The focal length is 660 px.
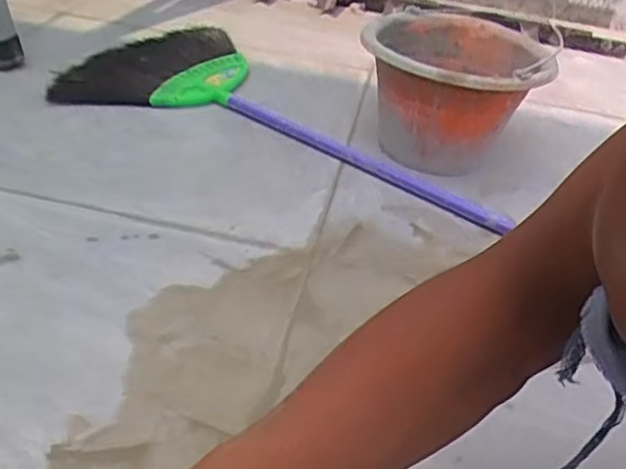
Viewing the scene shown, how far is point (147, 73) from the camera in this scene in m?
0.995

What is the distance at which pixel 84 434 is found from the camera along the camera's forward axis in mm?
503

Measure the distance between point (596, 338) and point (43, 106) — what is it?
2.688 ft

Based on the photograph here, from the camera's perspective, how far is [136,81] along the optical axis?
984 millimetres

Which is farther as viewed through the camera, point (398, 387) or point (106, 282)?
point (106, 282)

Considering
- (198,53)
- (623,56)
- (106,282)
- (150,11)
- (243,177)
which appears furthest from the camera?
(623,56)

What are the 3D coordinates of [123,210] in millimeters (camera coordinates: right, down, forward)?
(-215, -27, 748)

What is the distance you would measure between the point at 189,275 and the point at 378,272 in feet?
0.677

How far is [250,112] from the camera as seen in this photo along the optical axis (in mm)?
988

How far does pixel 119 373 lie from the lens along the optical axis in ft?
1.833

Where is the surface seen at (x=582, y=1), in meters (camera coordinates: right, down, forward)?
(0.655, -0.568, 1.639)

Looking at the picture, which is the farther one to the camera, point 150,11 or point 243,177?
point 150,11

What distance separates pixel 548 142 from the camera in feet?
3.510

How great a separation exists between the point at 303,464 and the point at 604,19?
5.345 feet

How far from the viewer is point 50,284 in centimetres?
63.9

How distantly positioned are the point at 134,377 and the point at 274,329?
14.2cm

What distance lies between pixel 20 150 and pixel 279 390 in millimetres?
478

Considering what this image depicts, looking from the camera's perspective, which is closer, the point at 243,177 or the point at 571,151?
the point at 243,177

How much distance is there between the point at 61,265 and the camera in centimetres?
66.7

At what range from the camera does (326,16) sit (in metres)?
1.483

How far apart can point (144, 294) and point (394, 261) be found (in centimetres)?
27.9

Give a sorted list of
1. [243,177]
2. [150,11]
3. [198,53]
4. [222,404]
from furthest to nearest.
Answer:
[150,11] > [198,53] > [243,177] > [222,404]

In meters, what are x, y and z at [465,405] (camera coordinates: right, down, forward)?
(0.083, 0.094, 0.363)
